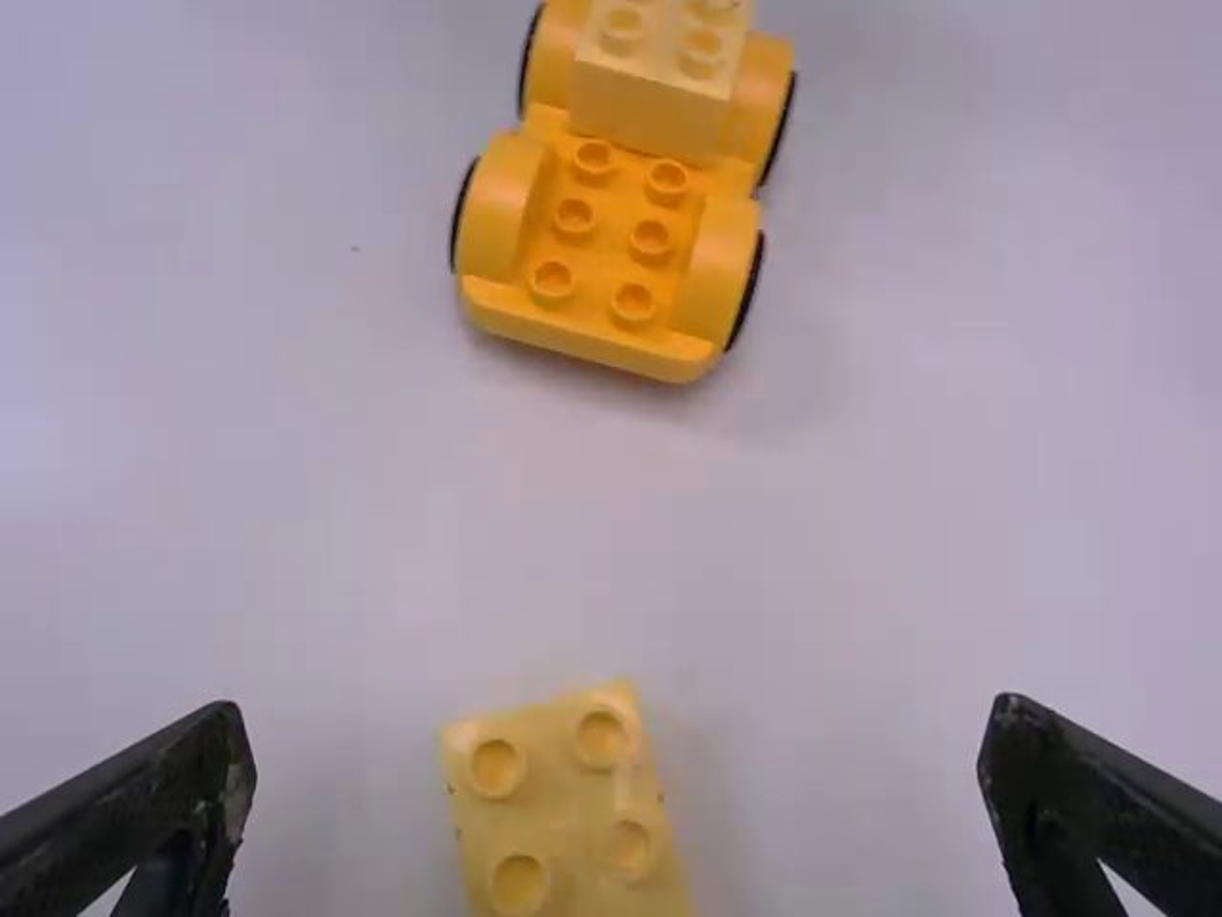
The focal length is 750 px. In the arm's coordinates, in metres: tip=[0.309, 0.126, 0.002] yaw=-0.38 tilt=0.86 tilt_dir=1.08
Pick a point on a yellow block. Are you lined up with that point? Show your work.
Yellow block: pixel (562, 830)
Where the gripper would land, going straight down: (600, 750)
Gap right in the image ≈ -0.006 m
Gap up in the image ≈ -0.011 m
Image right, in the arm's axes = (cos(yaw), sin(yaw)) = (cos(-0.38), sin(-0.38)) = (0.929, -0.371)
Image up, in the arm's axes = (-sin(yaw), cos(yaw)) = (0.371, 0.929)
Move = gap right * image right + gap up * image up = -0.006 * (0.929, -0.371) + (-0.011) * (0.371, 0.929) = (-0.010, -0.008) m
Target = tip + move = (0.309, 0.126) + (-0.010, -0.008) = (0.299, 0.118) m
Distance to move = sqrt((-0.010)^2 + (-0.008)^2) = 0.013 m
Lined up (within 0.02 m)? 0.013 < 0.02, so yes
